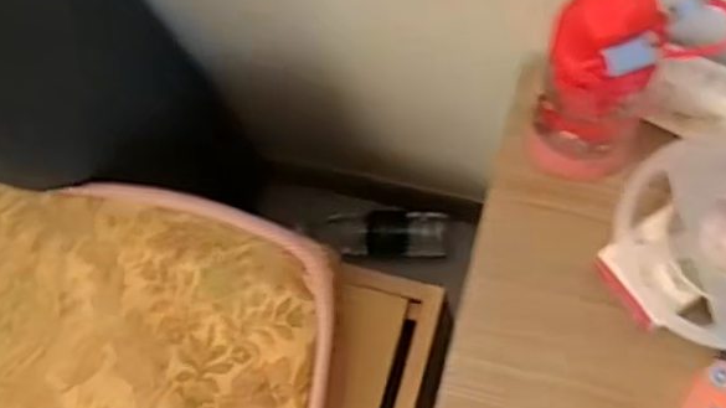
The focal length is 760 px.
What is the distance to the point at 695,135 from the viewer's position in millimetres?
549

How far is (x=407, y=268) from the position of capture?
3.559 ft

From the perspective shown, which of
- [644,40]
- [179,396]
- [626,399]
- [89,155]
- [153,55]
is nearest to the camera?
[644,40]

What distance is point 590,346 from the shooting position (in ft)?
1.827

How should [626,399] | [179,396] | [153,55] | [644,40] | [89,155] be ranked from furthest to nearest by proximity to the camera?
[153,55] → [89,155] → [179,396] → [626,399] → [644,40]

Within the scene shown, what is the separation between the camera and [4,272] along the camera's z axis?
68.4 centimetres

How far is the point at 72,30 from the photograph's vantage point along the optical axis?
2.124 feet

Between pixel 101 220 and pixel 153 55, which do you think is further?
pixel 153 55

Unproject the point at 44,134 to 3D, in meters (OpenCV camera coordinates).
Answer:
(-0.265, -0.057, 0.644)

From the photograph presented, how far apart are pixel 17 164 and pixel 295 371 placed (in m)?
0.284

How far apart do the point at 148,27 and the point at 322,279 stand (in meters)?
0.312

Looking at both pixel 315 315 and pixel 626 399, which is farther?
pixel 315 315

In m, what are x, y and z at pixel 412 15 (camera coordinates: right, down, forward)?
(0.049, -0.183, 0.744)

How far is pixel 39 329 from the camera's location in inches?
25.92

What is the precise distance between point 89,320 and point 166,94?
0.830 feet

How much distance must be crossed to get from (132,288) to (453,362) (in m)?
0.286

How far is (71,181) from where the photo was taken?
0.690 meters

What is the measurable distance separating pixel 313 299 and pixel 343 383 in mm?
119

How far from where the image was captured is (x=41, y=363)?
64.5 centimetres

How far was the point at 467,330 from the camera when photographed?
56.0cm

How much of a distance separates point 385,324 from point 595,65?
37.4 centimetres

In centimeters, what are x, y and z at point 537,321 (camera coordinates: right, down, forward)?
(13.2, 8.9, 56.3)

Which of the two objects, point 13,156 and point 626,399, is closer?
point 626,399
